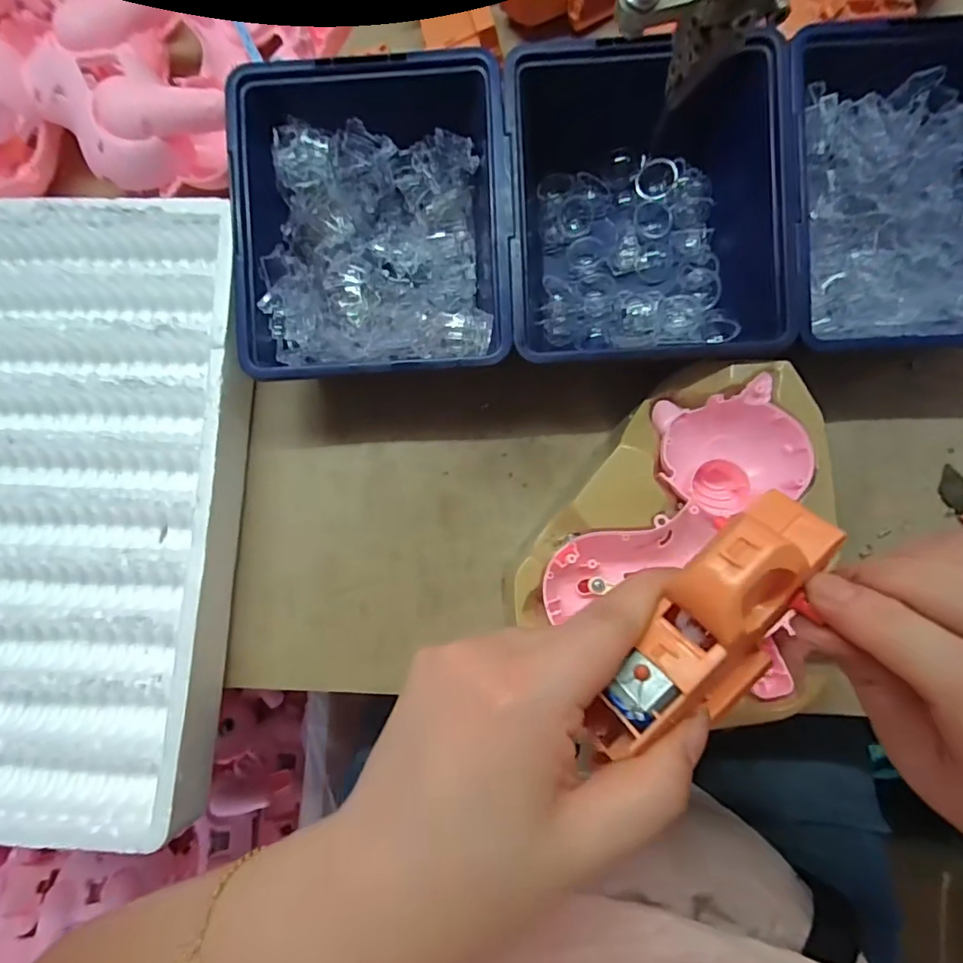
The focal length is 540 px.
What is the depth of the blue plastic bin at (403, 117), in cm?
30.6
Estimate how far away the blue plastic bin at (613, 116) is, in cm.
30.3
